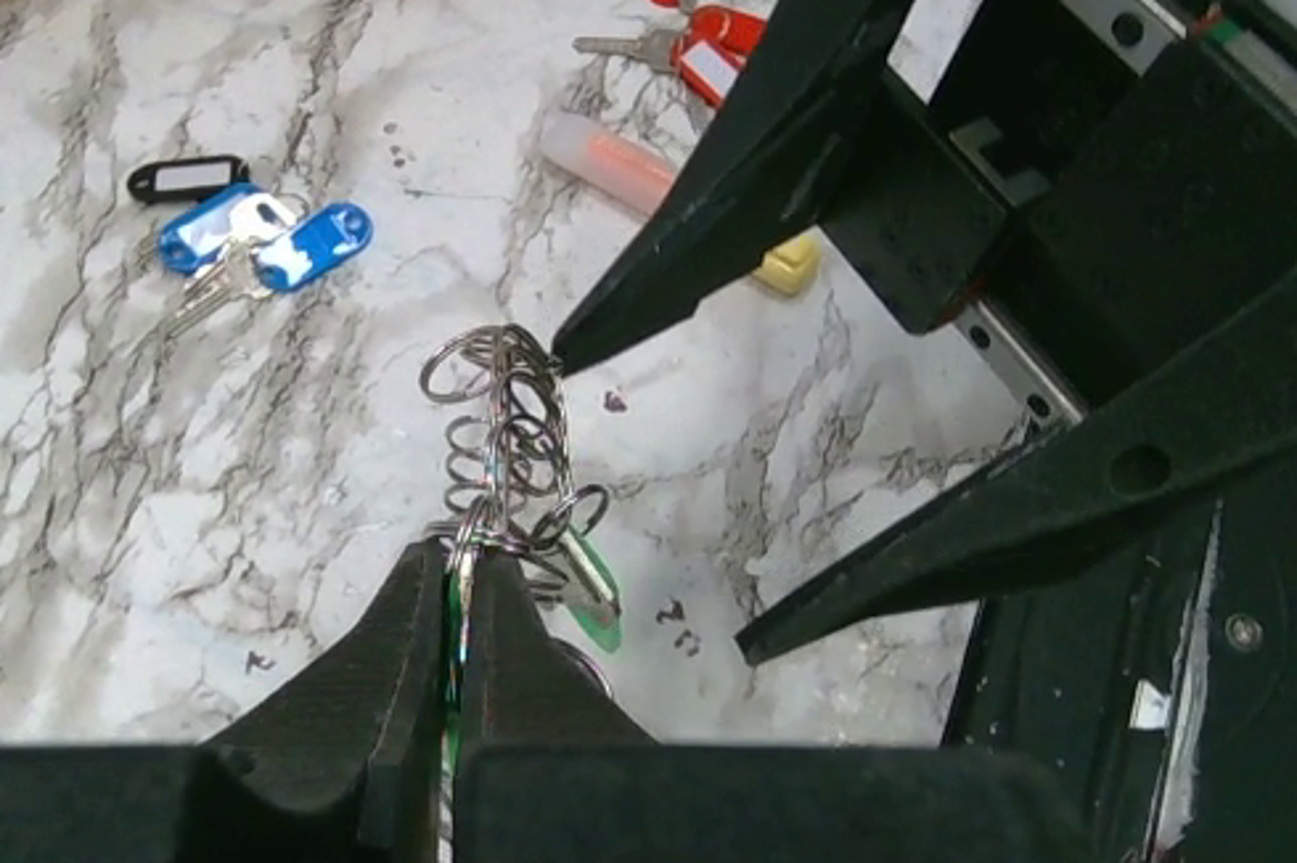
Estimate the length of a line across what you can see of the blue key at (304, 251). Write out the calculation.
Real size ≈ 4.7 cm
Endpoints: (261, 277), (366, 216)
Apparent size = √((366 − 261)² + (277 − 216)²) = 121 px
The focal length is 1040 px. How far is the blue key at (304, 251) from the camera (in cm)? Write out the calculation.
Distance from the camera = focal length × real size / apparent size = 1040 × 4.7 / 121 = 40.4 cm
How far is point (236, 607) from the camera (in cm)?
34.4
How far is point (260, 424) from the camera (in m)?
0.373
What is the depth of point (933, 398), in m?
0.378
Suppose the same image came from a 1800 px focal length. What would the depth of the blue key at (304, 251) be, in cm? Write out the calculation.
Distance from the camera = focal length × real size / apparent size = 1800 × 4.7 / 121 = 69.9 cm
